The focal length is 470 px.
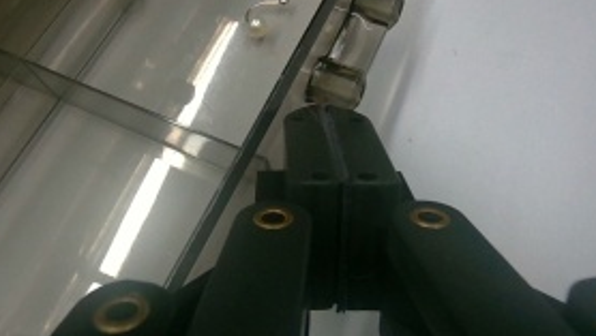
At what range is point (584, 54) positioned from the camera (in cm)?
11.9

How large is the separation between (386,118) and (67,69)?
0.304ft

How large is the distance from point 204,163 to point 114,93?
0.036 metres

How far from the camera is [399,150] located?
0.373 feet

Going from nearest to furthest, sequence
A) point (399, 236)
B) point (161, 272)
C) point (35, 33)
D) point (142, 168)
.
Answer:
point (399, 236)
point (161, 272)
point (142, 168)
point (35, 33)

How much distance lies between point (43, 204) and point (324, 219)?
0.080 m

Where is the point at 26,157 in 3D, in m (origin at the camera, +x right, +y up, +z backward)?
(-0.073, 0.003, -0.123)

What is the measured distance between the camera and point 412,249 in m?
0.066

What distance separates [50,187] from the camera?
11.9 centimetres

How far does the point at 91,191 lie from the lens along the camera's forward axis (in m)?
0.117

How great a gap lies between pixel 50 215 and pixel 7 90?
0.142 feet

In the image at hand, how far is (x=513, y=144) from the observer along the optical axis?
11.1cm

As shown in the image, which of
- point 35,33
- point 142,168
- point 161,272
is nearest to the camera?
point 161,272

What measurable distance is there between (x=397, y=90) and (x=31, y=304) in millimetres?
103

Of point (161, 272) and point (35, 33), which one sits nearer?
point (161, 272)

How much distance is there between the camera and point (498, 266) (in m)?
0.063

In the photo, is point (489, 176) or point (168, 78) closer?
point (489, 176)

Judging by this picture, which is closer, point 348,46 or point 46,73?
point 348,46

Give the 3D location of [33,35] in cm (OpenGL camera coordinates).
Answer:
(-8.1, 4.1, -14.0)

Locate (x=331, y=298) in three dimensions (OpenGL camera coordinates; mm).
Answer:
(6, -22, -80)

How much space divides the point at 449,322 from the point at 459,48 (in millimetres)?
87

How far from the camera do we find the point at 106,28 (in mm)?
138

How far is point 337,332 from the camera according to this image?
3.87 inches
